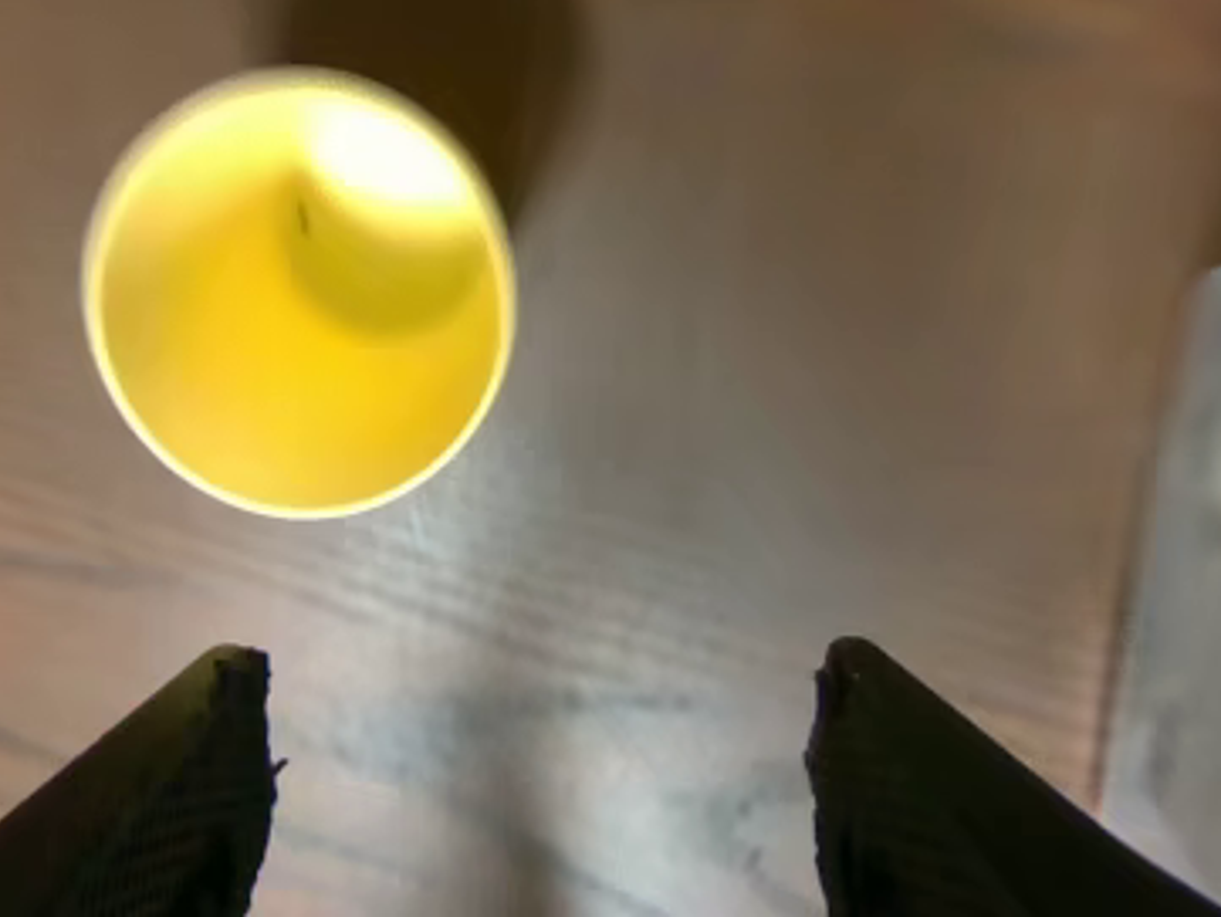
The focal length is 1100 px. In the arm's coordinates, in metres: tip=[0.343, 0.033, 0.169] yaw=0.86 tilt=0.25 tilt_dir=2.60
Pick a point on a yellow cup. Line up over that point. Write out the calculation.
Yellow cup: pixel (299, 262)
Spot straight below the gripper: (558, 301)
Error right in the image ≈ -0.063 m
Error up in the image ≈ 0.009 m
Image right, in the arm's axes = (cos(yaw), sin(yaw)) = (cos(0.86), sin(0.86)) = (0.652, 0.758)
Image up, in the arm's axes = (-sin(yaw), cos(yaw)) = (-0.758, 0.652)
Move = error right × image right + error up × image up = -0.063 × (0.652, 0.758) + 0.009 × (-0.758, 0.652) = (-0.048, -0.042) m
New position = tip + move = (0.343, 0.033) + (-0.048, -0.042) = (0.295, -0.009) m
Length of the move = √((-0.048)² + (-0.042)²) = 0.064 m
Lined up before moving (within 0.02 m)? 0.064 ≥ 0.02, so no
